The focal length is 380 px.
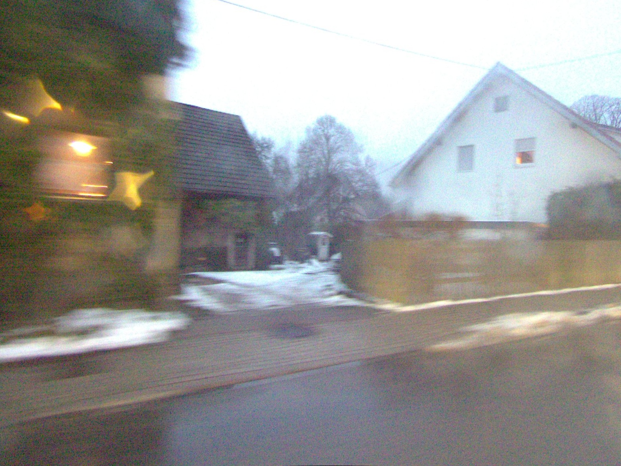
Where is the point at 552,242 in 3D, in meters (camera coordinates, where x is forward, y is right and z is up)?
(9.19, 6.05, -0.23)

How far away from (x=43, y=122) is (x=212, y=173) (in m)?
13.5

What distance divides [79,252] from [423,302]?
5757 mm

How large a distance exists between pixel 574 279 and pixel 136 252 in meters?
10.4

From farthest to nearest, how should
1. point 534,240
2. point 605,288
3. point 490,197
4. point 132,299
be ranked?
point 490,197 → point 605,288 → point 534,240 → point 132,299

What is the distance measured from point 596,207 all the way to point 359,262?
325 inches

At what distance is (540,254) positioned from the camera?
903 centimetres

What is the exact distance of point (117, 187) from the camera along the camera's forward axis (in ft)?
21.1

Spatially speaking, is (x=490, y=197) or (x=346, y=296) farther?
(x=490, y=197)

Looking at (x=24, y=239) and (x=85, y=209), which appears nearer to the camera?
(x=24, y=239)

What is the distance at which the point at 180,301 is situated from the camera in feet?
29.8

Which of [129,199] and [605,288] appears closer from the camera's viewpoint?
[129,199]

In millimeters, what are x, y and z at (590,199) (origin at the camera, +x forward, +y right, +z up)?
(11383, 8684, 1019)

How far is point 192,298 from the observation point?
975cm

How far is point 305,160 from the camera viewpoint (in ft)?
89.8

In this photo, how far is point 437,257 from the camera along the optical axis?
7411 mm

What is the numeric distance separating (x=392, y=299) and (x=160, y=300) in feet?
13.6

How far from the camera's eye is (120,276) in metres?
6.38

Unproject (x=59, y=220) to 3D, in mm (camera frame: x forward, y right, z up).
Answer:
(5897, -3713, 173)

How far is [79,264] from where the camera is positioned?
19.3ft

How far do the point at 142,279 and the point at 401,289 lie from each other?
4.50 m

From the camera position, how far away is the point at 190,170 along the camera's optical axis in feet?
60.9

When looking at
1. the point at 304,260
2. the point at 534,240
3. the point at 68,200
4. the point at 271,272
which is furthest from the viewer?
the point at 304,260
